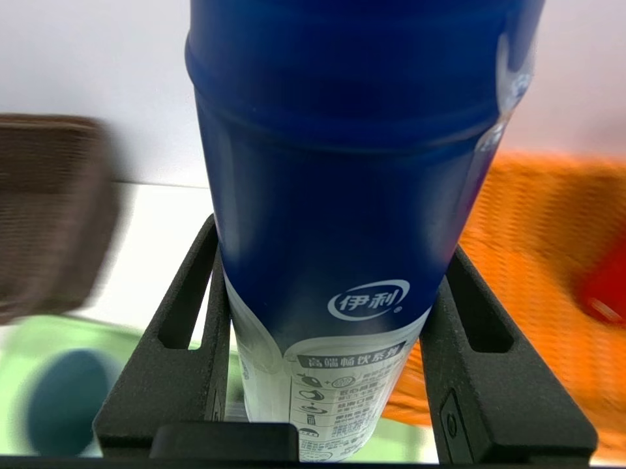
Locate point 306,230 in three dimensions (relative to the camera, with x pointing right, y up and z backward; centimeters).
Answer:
(-0.2, 0.1, -8.2)

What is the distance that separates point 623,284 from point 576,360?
75 millimetres

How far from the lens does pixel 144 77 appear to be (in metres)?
0.324

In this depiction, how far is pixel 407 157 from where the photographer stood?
0.231ft

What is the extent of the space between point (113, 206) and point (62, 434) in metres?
0.224

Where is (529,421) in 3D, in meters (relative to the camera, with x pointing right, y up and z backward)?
(0.043, -0.038, -0.088)

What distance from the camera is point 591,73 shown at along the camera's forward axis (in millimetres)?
263

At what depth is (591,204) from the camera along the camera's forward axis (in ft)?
1.068

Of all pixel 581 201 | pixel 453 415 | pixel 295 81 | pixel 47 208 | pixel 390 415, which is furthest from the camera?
pixel 47 208

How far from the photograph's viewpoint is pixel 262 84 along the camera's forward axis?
0.218 feet

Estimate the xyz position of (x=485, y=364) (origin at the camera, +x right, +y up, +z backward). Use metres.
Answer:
(0.040, -0.030, -0.101)

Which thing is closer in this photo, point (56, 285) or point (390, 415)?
point (390, 415)

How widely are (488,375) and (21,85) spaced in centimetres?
42.6

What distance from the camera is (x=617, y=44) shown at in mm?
246

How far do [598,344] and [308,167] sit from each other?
1.131 feet

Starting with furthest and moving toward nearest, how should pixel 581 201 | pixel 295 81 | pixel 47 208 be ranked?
1. pixel 47 208
2. pixel 581 201
3. pixel 295 81

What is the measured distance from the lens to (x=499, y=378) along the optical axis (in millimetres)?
97

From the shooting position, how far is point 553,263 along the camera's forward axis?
36.0 centimetres

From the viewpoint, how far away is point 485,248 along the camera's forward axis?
374mm

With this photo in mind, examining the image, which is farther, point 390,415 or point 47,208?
point 47,208

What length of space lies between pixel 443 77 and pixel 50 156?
17.76 inches

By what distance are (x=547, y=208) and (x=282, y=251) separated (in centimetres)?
31.0

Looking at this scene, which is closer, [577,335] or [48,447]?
[48,447]
